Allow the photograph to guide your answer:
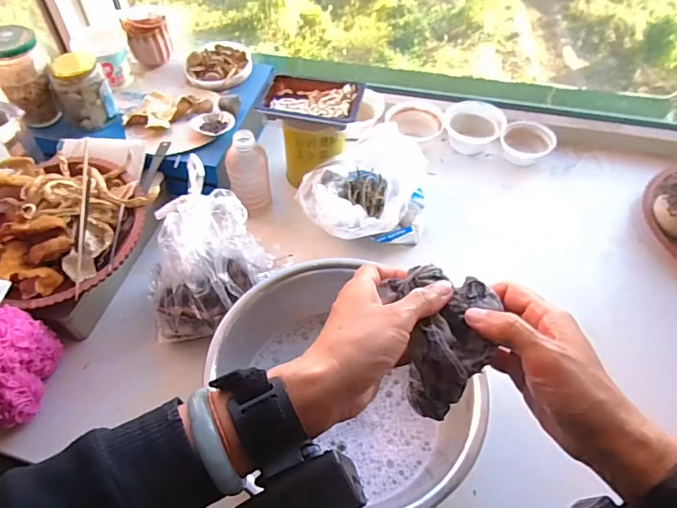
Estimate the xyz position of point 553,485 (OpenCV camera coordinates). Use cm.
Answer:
(22.9, 25.0, 52.8)

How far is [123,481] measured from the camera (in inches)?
9.39

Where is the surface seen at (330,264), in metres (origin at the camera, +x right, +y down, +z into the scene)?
(-0.011, 0.013, 0.577)

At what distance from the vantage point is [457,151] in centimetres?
87.1

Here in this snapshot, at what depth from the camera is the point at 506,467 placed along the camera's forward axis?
1.780ft

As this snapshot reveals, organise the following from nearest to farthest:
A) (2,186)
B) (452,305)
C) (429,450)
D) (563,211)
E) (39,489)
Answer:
(39,489), (452,305), (429,450), (2,186), (563,211)

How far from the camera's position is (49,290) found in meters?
0.561

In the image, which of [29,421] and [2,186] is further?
[2,186]

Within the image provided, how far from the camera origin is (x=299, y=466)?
0.868 feet

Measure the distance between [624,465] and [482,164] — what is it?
2.086ft

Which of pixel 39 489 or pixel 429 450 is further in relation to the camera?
pixel 429 450

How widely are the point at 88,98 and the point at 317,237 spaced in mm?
425

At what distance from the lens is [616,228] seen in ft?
2.474

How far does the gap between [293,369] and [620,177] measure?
2.416ft

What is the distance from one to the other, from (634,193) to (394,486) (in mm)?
591

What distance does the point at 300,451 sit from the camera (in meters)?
0.267

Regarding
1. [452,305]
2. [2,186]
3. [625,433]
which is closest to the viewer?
[625,433]

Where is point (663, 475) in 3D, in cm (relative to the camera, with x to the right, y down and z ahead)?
(17.4, 12.0, 27.0)

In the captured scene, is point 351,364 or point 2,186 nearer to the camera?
point 351,364

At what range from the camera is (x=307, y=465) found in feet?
0.868

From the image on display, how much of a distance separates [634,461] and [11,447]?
2.079 feet

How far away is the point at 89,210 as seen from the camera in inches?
23.68

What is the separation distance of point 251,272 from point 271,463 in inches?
12.59
